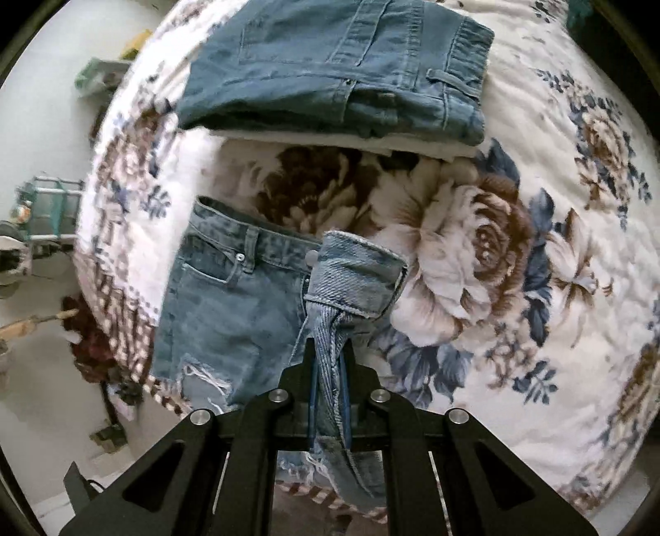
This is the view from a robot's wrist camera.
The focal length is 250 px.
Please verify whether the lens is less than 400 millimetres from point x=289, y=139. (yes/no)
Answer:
yes
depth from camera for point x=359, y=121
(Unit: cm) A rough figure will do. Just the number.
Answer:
16
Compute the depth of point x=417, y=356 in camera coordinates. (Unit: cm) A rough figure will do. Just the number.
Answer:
23
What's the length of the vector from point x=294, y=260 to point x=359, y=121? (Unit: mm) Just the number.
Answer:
148
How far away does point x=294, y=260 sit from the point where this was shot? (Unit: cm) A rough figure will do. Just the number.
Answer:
26
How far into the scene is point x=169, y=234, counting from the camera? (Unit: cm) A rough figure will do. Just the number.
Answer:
32
